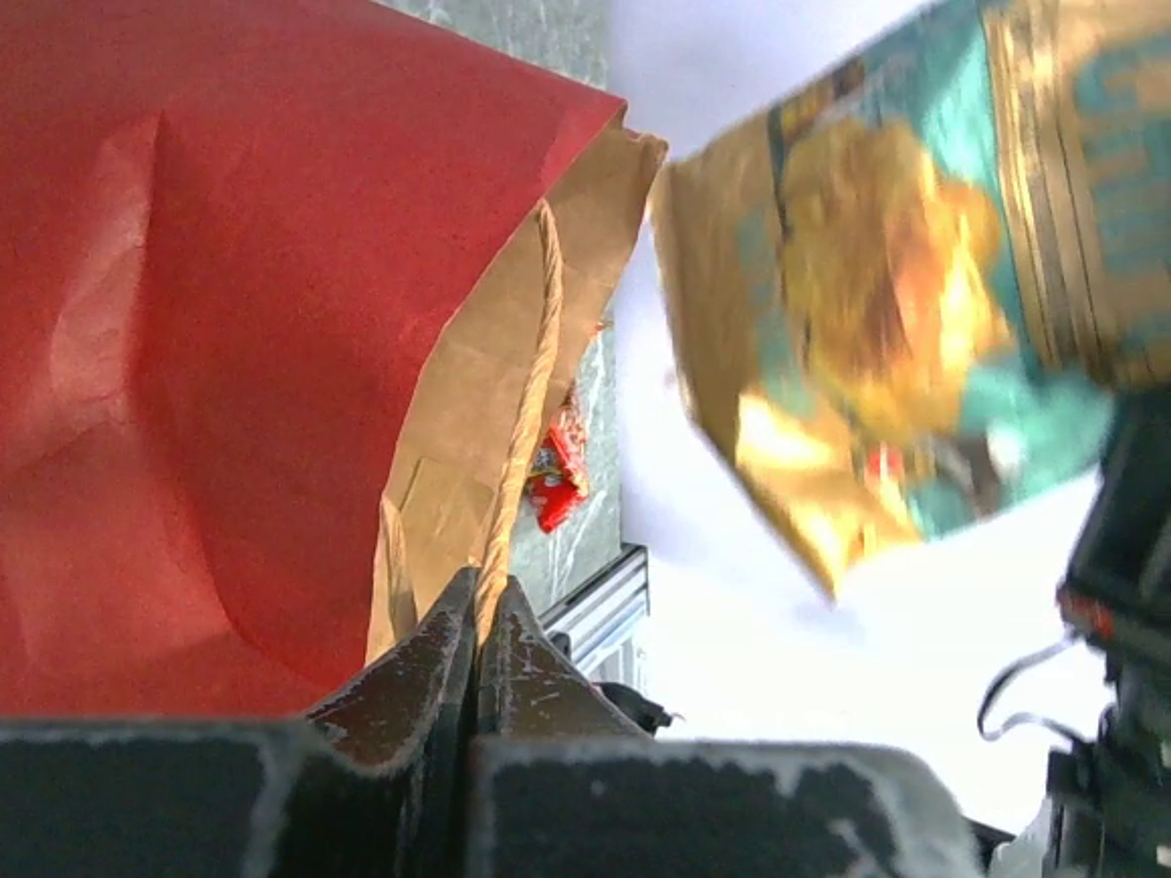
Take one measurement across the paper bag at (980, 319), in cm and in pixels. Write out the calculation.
Physical span ≈ 17.1 cm
Opposite edges: (856, 55), (1057, 483)
Span in pixels = √((1057 − 856)² + (483 − 55)²) = 473 px
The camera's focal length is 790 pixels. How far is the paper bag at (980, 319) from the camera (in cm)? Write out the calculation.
Depth = focal length × physical span / span in pixels = 790 × 17.1 / 473 = 28.6 cm
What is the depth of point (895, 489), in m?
0.301
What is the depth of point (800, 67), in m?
0.697
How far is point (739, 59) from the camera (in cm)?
72.3
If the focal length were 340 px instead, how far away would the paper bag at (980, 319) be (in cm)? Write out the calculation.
Depth = focal length × physical span / span in pixels = 340 × 17.1 / 473 = 12.3 cm
